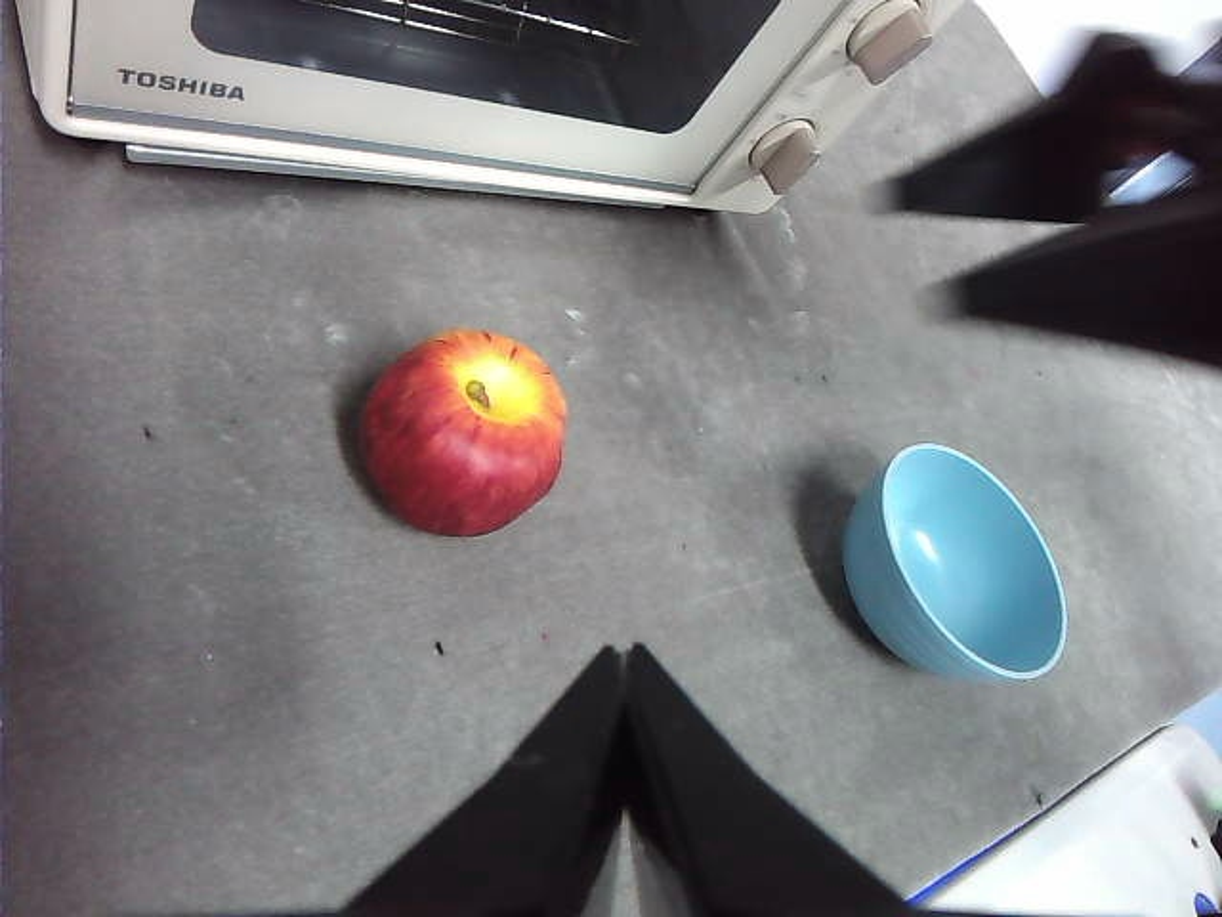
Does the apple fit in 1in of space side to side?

no

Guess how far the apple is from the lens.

11.6in

